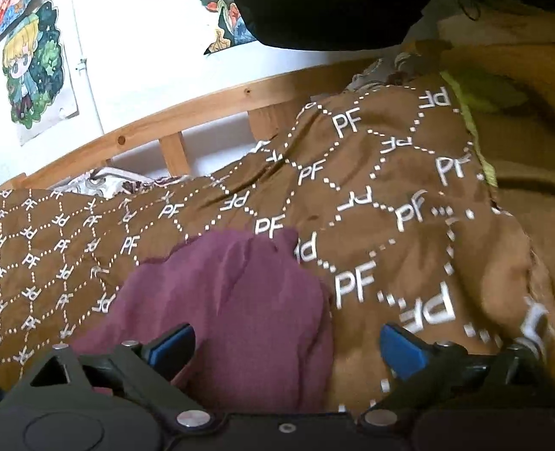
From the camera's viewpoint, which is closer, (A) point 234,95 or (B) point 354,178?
(B) point 354,178

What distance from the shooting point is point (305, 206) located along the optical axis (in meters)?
0.321

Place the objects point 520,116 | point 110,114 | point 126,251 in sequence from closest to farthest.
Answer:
point 520,116 < point 126,251 < point 110,114

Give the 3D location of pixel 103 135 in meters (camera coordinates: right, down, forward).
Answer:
(-0.387, -0.207, 0.617)

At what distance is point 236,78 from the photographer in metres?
0.611

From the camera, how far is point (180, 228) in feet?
1.273

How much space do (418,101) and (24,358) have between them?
54.9 centimetres

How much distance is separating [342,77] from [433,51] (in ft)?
0.589

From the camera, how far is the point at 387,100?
0.315 meters

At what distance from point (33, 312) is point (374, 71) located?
624mm

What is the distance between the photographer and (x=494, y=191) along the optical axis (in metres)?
0.190

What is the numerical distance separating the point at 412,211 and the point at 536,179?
0.344 feet

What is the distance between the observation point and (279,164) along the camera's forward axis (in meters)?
0.377

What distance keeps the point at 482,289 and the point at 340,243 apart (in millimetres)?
149

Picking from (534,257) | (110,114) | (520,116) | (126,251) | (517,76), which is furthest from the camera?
(110,114)

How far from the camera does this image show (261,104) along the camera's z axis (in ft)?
1.866

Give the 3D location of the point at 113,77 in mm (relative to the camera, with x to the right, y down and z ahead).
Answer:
(-384, -351, 617)

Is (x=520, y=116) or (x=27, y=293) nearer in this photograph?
(x=520, y=116)

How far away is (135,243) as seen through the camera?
39.9 cm

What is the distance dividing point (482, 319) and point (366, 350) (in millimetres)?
68

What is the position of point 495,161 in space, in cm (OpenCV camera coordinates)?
(17.4, -5.5, 21.0)

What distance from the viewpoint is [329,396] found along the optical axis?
14.9 cm

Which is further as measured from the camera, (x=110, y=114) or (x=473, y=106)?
(x=110, y=114)
